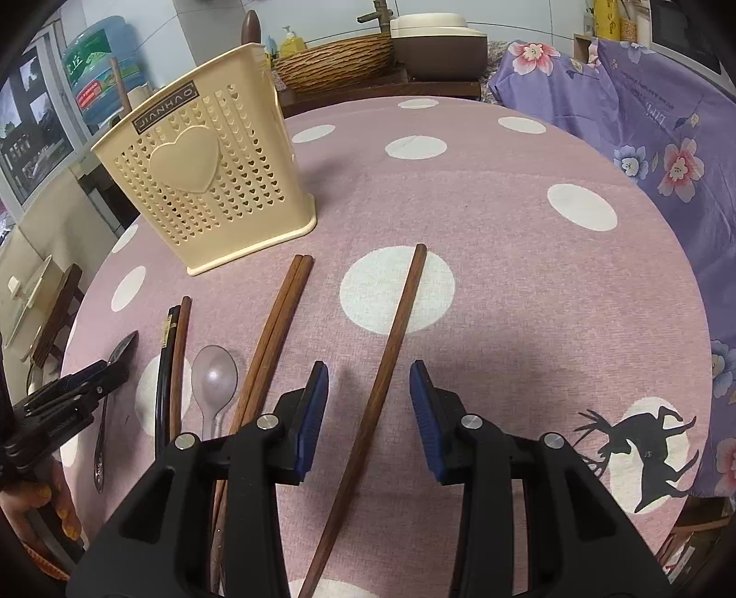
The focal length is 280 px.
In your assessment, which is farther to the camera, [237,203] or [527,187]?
[527,187]

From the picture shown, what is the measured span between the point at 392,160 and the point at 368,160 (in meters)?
0.027

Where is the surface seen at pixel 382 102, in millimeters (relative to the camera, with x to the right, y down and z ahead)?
(24, -358, 432)

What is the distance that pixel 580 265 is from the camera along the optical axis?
0.153 meters

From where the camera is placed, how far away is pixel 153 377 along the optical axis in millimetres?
167

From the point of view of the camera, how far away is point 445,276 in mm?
170

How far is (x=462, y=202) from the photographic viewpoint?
8.31 inches

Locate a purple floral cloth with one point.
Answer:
(667, 138)

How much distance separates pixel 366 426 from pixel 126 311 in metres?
0.287

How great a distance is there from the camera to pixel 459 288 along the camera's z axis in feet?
0.535

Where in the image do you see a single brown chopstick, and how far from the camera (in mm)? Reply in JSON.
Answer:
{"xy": [395, 330], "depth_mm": 152}

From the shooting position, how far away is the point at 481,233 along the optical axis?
0.611ft

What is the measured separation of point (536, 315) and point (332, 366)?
0.119m

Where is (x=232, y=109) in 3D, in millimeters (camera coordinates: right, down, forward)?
(-84, -115, 131)

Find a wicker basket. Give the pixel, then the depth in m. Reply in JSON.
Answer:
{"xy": [341, 59], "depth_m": 0.533}

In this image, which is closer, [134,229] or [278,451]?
[278,451]

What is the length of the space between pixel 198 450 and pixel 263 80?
0.192 meters

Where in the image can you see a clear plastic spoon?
(214,376)

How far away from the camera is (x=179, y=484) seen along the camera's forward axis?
4.6cm

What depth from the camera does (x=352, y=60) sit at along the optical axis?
54.2 centimetres

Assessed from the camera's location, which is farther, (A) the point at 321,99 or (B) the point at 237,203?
(A) the point at 321,99
